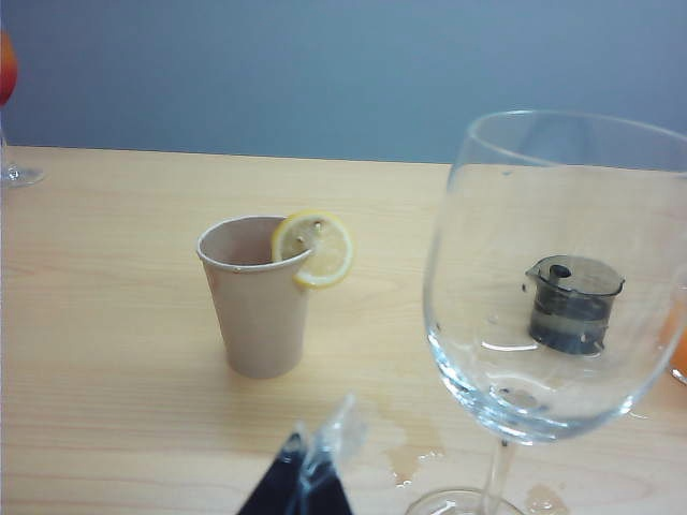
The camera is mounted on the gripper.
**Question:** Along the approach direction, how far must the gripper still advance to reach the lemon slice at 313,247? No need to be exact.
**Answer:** approx. 20 cm

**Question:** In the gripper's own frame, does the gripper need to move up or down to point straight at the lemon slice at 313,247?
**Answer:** down

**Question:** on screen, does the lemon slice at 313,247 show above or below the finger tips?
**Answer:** above

